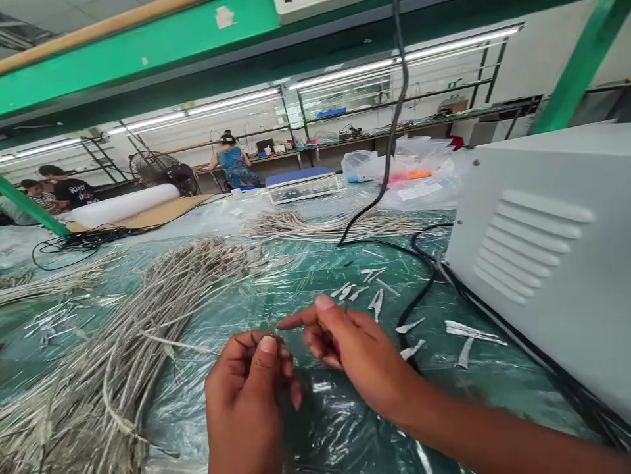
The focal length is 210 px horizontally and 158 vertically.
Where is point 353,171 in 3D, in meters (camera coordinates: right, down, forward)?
(0.150, -0.352, 0.896)

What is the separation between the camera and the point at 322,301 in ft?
0.609

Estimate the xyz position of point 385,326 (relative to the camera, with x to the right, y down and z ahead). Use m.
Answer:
(0.092, 0.161, 0.300)

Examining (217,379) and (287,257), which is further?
(287,257)

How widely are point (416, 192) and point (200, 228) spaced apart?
2.462 feet

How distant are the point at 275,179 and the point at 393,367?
90.7cm

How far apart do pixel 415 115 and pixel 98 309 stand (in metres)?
4.047

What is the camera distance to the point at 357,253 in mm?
470

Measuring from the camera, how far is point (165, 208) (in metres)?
1.049

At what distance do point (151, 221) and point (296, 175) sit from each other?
752 millimetres

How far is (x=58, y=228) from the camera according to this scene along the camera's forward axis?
0.818m

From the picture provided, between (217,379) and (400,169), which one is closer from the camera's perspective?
(217,379)

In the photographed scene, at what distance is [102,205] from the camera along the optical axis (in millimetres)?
931

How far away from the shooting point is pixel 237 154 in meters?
2.266

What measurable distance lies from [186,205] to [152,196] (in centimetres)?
24.4

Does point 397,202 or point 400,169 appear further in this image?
point 400,169

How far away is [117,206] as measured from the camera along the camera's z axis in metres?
0.960

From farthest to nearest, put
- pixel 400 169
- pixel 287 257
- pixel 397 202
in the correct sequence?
pixel 400 169 → pixel 397 202 → pixel 287 257

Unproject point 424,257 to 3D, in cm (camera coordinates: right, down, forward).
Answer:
(20.5, 5.3, 44.2)

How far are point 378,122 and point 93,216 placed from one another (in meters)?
3.401

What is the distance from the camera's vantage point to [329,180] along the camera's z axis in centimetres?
85.6

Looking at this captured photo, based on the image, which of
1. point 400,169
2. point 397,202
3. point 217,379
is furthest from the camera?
point 400,169

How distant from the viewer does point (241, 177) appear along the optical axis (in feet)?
8.003
